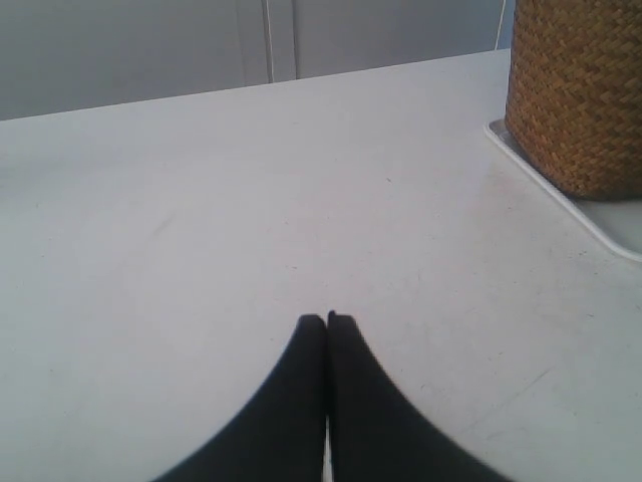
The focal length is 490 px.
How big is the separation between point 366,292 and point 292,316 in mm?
57

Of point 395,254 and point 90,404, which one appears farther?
point 395,254

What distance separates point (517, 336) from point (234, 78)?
87.3cm

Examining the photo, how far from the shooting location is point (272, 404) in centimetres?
8.0

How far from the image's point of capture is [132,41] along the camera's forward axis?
964 millimetres

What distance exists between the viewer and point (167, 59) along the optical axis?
39.23 inches

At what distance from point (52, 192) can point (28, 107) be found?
0.615 metres

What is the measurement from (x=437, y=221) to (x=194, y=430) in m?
0.261

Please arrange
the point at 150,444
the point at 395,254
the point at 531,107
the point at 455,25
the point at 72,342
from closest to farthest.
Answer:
the point at 150,444 < the point at 72,342 < the point at 395,254 < the point at 531,107 < the point at 455,25

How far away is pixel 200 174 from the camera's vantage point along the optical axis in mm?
513

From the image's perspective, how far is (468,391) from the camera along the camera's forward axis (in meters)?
0.286

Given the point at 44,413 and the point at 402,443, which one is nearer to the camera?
the point at 402,443

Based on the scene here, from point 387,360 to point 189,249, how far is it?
0.190 m

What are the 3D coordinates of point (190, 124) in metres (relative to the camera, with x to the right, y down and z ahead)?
(-0.163, -0.119, 0.623)

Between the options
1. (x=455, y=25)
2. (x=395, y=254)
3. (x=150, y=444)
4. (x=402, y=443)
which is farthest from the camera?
(x=455, y=25)

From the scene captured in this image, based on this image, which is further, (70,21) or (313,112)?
(70,21)

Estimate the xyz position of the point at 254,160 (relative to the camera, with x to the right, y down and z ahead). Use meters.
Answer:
(-0.071, -0.064, 0.538)

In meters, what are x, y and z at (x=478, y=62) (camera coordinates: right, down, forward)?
(0.255, -0.249, 0.794)

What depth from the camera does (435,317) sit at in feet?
1.099

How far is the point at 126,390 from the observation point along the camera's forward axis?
0.292 m

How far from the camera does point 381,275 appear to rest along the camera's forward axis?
372 mm

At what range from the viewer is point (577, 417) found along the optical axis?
27.1 cm

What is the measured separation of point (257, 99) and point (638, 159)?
46.0 cm
